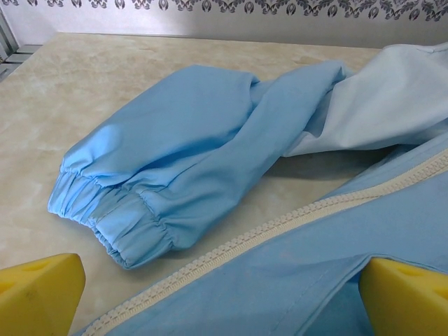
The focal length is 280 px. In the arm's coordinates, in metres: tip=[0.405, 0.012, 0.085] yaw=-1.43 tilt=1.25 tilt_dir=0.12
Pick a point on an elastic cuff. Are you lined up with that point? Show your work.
Elastic cuff: at (112, 220)
Going straight down, the gripper lands at: (212, 333)
Gap right in the picture ≈ -0.057 m
Gap up in the picture ≈ 0.045 m
Picture right, in the arm's axes = (cos(yaw), sin(yaw)) = (cos(-1.43), sin(-1.43)) = (0.140, -0.990)
Picture up, in the arm's axes = (-sin(yaw), cos(yaw)) = (0.990, 0.140)
Move = gap right × picture right + gap up × picture up = -0.057 × (0.140, -0.990) + 0.045 × (0.990, 0.140) = (0.037, 0.063) m
Goal = tip + move = (0.405, 0.012) + (0.037, 0.063) = (0.442, 0.075) m
Length of the move = √(0.037² + 0.063²) = 0.073 m
Lined up (within 0.02 m)? 0.073 ≥ 0.02, so no
